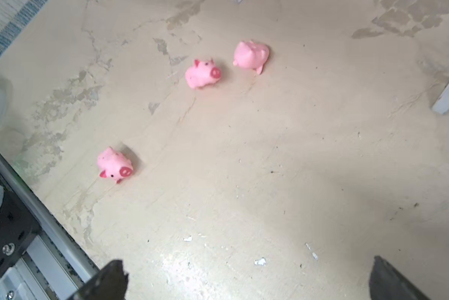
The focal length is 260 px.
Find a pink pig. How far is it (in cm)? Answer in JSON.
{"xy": [116, 167], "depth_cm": 29.5}
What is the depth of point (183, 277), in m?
0.261
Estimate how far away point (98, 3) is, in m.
0.458
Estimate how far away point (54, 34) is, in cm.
46.2
